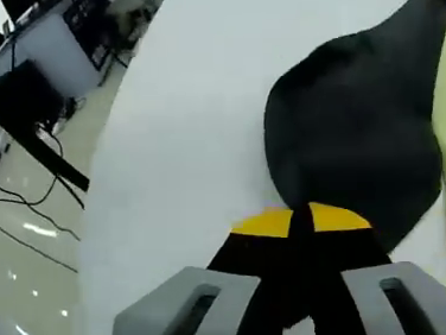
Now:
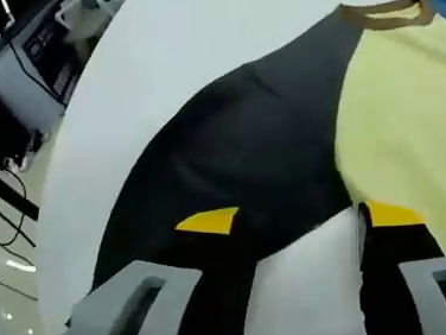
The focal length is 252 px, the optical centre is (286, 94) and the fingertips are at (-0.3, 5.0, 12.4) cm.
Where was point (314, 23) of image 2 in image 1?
[382, 17]
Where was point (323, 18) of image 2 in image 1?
[394, 13]
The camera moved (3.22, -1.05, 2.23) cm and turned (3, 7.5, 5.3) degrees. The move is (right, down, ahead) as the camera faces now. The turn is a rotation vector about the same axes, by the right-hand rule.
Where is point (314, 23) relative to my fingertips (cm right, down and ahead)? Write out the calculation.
In image 1: (382, 17)
Lens distortion: too large to triangulate
Depth by eye ~ 28.8 cm
Right of the camera ~ 3.3 cm
Down from the camera ~ -8.5 cm
From the fingertips = (right, down, depth) - fingertips = (3.3, -8.5, 28.8) - (-0.3, 5.0, 12.4) = (3.6, -13.5, 16.4) cm
Would closing now pinch that exact spot? no
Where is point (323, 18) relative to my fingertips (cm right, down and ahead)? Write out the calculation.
In image 1: (394, 13)
Lens distortion: too large to triangulate
Depth by eye ~ 28.2 cm
Right of the camera ~ 4.2 cm
Down from the camera ~ -8.9 cm
From the fingertips = (right, down, depth) - fingertips = (4.2, -8.9, 28.2) - (-0.3, 5.0, 12.4) = (4.5, -13.9, 15.8) cm
Would closing now pinch that exact spot? no
